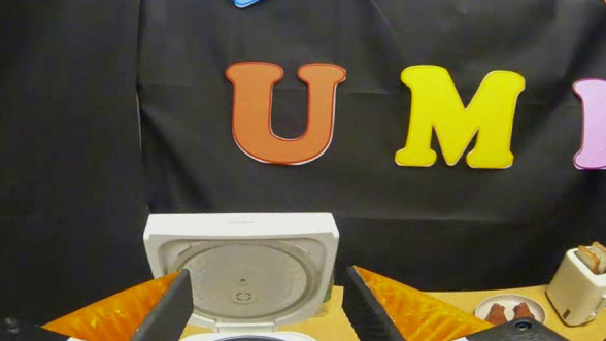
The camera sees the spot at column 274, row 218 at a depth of 38 cm.
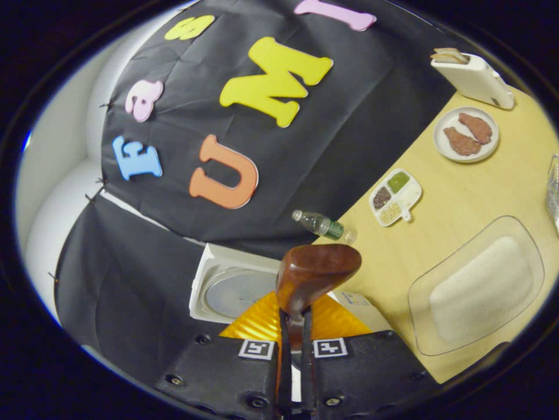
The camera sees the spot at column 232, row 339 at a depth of 6 cm.
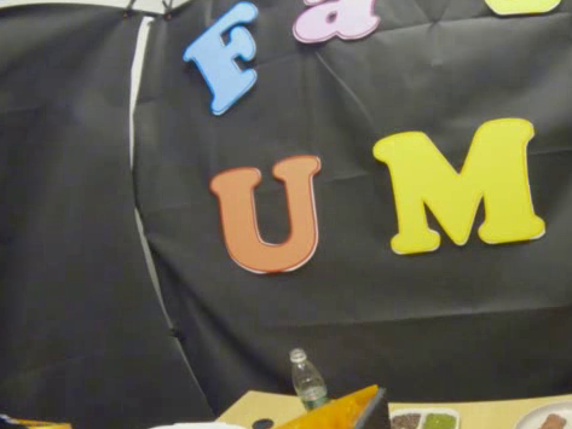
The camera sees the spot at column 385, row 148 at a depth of 87 cm.
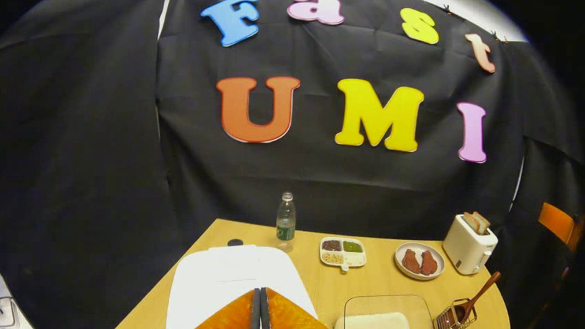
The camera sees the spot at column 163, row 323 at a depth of 28 cm.
